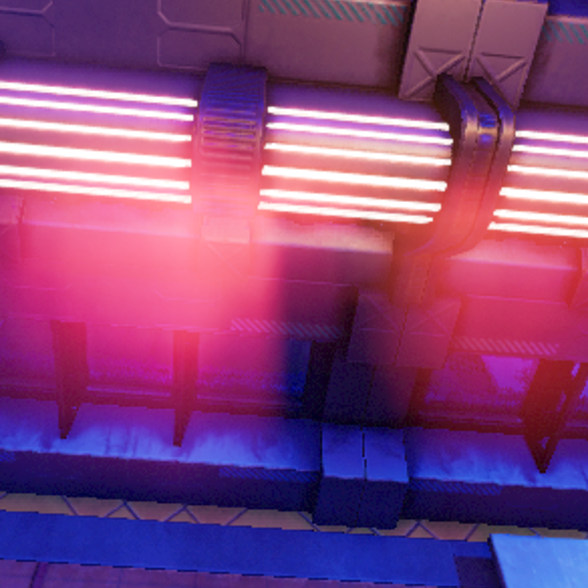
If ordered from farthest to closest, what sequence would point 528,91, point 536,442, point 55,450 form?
point 536,442 > point 55,450 > point 528,91

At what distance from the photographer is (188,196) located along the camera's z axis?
163 inches

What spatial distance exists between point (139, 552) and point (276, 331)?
2710 mm

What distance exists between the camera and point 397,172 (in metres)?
4.00

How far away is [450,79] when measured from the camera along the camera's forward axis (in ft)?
13.8

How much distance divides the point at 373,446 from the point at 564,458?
2120 millimetres

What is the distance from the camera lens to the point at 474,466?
7181mm

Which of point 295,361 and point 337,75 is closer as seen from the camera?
point 337,75

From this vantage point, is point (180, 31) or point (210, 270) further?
point (210, 270)

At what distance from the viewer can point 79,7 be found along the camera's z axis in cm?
410

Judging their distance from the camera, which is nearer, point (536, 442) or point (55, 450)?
point (55, 450)

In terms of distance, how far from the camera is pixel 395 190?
4.07m

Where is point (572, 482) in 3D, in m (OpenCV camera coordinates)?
(2.91, 1.90, 7.21)

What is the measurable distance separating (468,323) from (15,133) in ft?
13.2

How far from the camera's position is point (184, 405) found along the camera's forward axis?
264 inches

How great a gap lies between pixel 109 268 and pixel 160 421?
225 centimetres

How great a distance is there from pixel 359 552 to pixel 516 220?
13.7 feet

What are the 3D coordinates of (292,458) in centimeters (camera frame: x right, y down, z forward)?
(-2, 163, 698)

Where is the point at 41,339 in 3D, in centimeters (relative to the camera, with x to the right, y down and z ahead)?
(-263, 43, 675)

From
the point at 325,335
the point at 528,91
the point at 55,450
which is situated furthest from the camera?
the point at 55,450

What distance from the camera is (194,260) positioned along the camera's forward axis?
17.5ft

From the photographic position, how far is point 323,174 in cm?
396

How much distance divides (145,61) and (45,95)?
0.85 m
